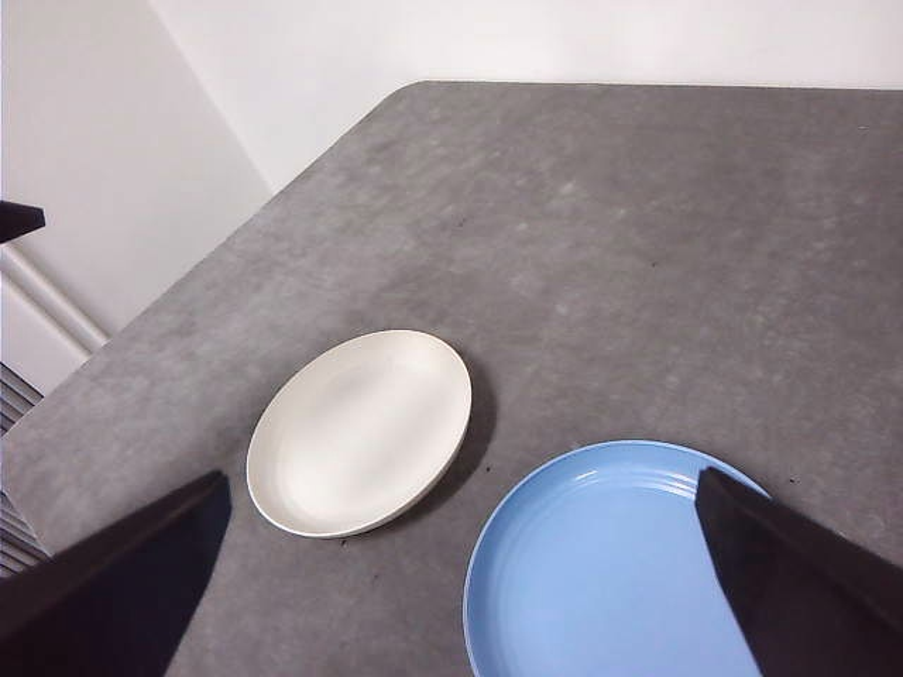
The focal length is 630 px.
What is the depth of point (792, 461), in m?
0.411
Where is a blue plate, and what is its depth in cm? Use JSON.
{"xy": [590, 574], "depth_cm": 39.7}
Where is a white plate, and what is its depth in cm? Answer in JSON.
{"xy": [356, 437], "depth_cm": 54.2}
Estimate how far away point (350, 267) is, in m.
0.724
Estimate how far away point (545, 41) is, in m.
0.828
